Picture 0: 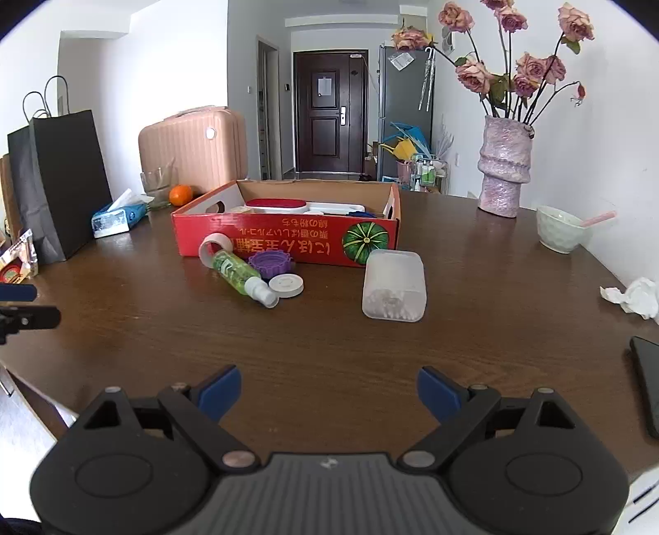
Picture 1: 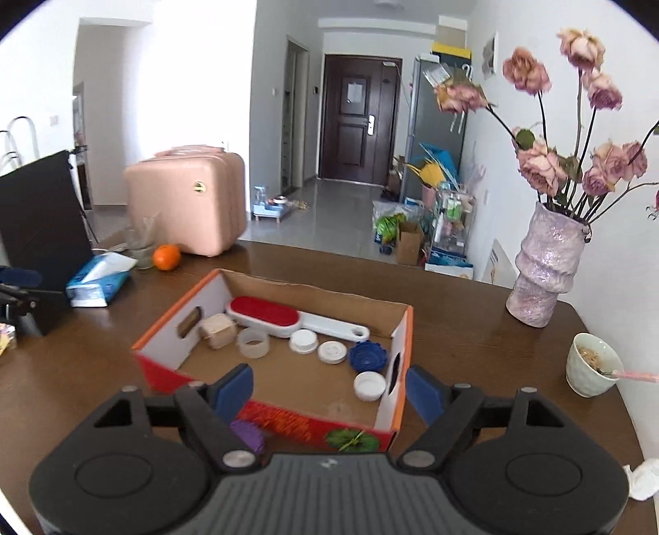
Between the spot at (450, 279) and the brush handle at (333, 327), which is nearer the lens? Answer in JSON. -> {"answer": "brush handle at (333, 327)"}
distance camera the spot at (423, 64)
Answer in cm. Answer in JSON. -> {"answer_cm": 218.0}
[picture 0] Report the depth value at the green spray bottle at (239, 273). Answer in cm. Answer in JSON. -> {"answer_cm": 33.9}
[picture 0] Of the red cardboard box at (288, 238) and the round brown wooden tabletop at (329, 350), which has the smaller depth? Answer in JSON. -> {"answer": "round brown wooden tabletop"}
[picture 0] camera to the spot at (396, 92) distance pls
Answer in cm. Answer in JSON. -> {"answer_cm": 256.3}
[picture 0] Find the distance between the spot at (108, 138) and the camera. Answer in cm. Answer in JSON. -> {"answer_cm": 263.9}
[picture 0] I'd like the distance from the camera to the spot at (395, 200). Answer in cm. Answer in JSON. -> {"answer_cm": 45.1}
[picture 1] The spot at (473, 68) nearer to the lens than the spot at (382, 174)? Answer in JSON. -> {"answer": true}
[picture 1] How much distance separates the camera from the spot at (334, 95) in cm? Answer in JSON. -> {"answer_cm": 397.7}
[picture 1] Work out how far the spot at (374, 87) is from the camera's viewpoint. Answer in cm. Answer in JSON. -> {"answer_cm": 379.4}
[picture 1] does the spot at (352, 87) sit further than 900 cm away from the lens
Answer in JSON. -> {"answer": false}
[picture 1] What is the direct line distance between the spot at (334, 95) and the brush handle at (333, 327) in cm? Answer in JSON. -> {"answer_cm": 472.3}
